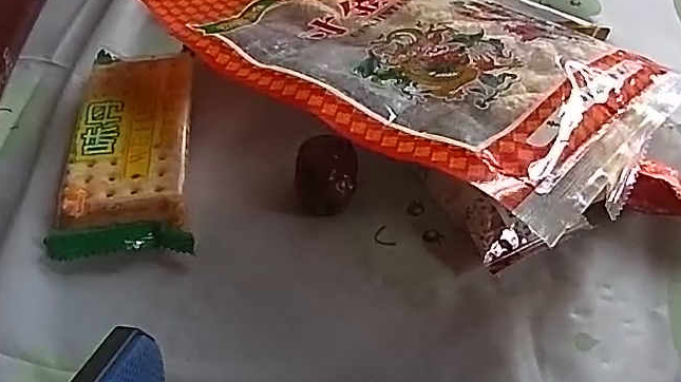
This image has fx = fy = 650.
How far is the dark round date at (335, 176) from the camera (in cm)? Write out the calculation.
Actual size ≈ 2.4 cm
Opposite edges: (295, 172), (357, 179)
Size in pixels = sqrt((357 - 295)^2 + (179 - 172)^2) = 62 px
Depth = focal length * actual size / size in pixels = 650 * 2.4 / 62 = 25.2 cm
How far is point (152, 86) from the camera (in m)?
0.258
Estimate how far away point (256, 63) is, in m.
0.232
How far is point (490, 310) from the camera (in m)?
0.217
